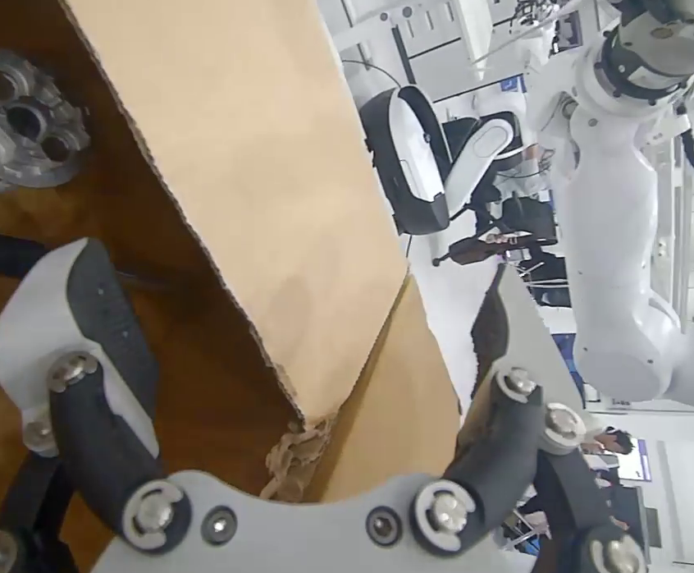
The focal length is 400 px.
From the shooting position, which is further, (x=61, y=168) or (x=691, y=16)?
(x=691, y=16)

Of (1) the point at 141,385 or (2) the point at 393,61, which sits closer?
(1) the point at 141,385

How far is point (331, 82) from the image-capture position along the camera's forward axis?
183mm

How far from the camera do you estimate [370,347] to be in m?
0.197

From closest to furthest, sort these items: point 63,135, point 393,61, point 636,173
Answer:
point 63,135 < point 636,173 < point 393,61

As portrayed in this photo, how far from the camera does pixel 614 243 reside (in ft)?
1.353

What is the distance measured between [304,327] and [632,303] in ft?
1.451

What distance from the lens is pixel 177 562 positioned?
0.178 ft

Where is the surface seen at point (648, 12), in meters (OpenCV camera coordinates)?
(0.167, -0.150, 0.207)

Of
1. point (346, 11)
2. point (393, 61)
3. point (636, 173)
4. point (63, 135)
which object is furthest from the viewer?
point (393, 61)

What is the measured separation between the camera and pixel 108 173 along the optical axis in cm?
20.6

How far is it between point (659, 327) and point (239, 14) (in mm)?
535

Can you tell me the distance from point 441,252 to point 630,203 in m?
2.514

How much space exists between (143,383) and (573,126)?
14.92 inches

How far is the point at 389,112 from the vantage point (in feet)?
5.565

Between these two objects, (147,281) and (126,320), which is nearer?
(126,320)

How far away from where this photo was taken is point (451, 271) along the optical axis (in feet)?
10.415

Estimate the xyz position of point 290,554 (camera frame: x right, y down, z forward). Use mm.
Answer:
(-8, 37, 56)

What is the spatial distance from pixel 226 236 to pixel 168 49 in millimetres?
57

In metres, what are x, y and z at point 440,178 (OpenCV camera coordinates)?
(0.466, -0.537, 1.968)

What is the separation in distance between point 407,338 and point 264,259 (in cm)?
11.0

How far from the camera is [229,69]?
12.3cm

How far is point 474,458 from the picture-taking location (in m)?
0.076
